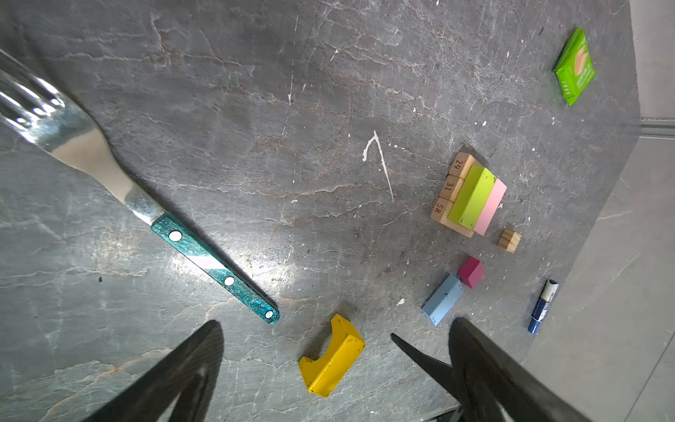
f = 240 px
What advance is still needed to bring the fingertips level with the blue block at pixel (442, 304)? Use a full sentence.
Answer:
The approach-axis offset between the TCP and the blue block at pixel (442, 304) is 155 millimetres.
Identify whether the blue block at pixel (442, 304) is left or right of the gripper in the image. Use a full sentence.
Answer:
To grasp the blue block at pixel (442, 304), the jaws have to slide right.
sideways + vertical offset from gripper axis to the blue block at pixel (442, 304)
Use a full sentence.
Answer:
The alignment correction needed for the blue block at pixel (442, 304) in the end effector's frame is 140 millimetres to the right and 165 millimetres down.
